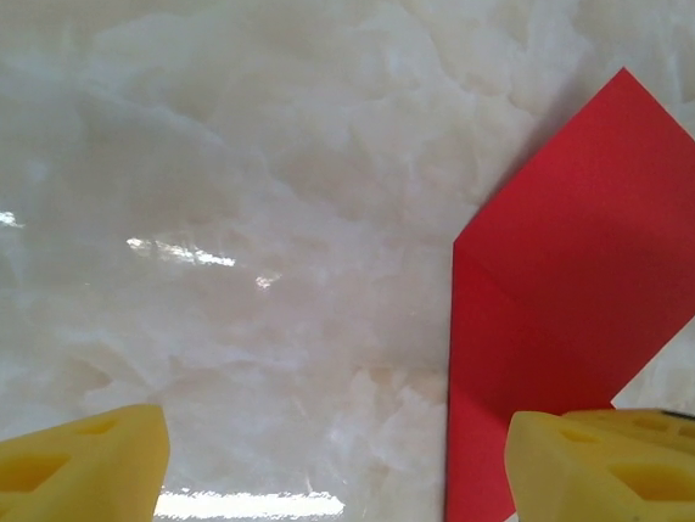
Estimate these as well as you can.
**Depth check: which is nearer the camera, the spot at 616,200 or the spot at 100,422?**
The spot at 100,422

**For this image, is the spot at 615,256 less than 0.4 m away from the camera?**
Yes

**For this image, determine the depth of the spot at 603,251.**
0.182 m

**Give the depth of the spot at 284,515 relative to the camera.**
0.163 m

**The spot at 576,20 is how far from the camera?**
0.200 m

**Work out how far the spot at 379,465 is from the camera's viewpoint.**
0.180 m

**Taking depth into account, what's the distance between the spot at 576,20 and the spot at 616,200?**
0.081 m

